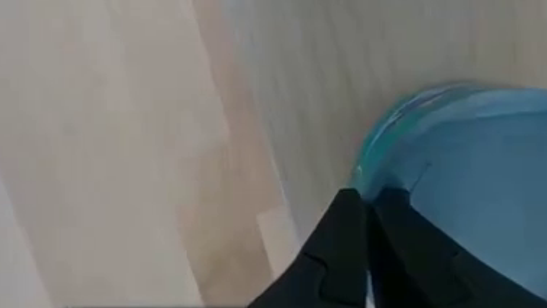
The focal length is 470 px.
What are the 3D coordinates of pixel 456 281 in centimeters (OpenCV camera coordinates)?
(2.6, 1.8, 6.4)

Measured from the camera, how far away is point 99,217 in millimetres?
294

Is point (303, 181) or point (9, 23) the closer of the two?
point (303, 181)

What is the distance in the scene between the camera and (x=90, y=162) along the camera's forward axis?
0.287m

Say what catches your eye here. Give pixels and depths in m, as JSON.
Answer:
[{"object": "short teal can", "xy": [531, 206], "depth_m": 0.112}]

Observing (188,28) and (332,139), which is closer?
(332,139)

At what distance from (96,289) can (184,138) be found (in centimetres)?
11.3

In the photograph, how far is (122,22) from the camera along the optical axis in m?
0.268

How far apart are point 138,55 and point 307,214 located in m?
0.179

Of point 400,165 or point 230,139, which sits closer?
point 400,165

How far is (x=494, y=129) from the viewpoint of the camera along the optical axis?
10.7 centimetres

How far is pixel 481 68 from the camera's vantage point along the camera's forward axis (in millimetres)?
118

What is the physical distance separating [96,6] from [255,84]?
182 mm

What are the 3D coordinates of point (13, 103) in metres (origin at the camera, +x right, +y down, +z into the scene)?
(-0.149, -0.030, 0.282)

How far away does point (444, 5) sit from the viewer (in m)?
0.115

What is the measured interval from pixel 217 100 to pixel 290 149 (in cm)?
15.3

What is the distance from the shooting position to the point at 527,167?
10.9 cm

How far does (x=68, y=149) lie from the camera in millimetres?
286
